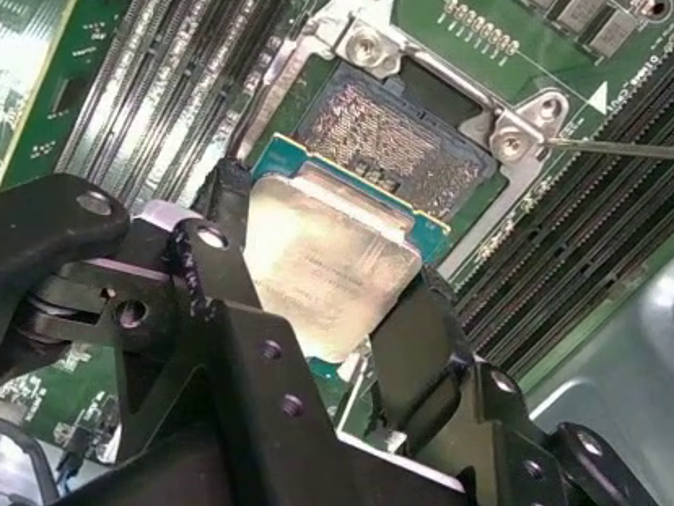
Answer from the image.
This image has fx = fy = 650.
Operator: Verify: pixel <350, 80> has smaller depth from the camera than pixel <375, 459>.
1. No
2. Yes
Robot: 1
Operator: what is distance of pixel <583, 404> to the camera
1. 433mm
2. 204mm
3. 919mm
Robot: 2
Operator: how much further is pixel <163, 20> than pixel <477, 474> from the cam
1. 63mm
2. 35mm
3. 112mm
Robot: 1
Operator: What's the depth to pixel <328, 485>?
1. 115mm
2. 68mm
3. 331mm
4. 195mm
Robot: 2
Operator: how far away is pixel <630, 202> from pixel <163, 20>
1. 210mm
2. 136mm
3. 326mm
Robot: 2
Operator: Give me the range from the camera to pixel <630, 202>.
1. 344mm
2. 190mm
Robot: 2
